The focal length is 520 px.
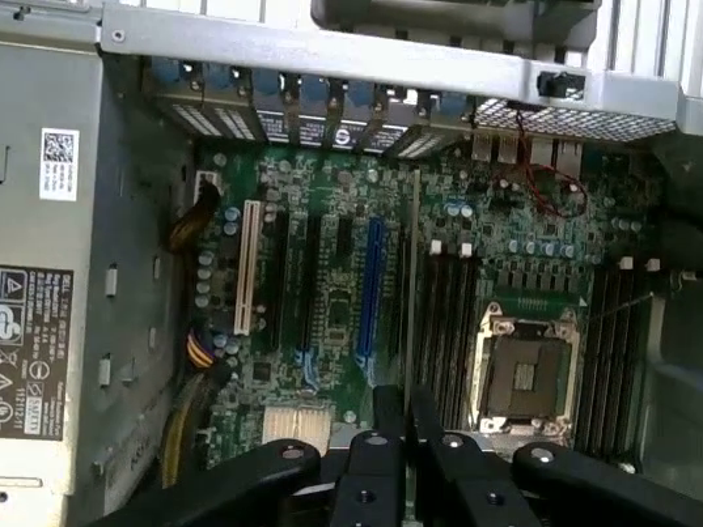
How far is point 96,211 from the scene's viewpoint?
196 millimetres

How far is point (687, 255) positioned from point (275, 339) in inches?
11.13

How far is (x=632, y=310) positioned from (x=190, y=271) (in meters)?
0.316

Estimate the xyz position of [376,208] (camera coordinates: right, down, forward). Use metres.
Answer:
(0.017, -0.038, 0.352)

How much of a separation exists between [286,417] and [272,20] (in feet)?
0.890

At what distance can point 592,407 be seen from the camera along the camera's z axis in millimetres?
375

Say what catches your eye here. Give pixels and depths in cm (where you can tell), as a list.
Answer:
- ram (413, 289)
- CPU socket (524, 374): 36.9 cm

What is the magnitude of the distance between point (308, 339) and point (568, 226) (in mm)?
200

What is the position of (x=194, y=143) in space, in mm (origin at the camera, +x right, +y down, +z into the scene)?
(-103, -79, 337)

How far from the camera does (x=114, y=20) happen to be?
0.184 m

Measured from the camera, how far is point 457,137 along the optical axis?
258 millimetres

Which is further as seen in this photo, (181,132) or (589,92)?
(181,132)

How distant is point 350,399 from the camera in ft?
1.174

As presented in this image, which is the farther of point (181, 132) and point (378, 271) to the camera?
point (378, 271)

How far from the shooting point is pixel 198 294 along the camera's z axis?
0.340m

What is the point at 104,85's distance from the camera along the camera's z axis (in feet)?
0.627

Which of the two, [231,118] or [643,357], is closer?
[231,118]

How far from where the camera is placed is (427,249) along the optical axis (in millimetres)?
353
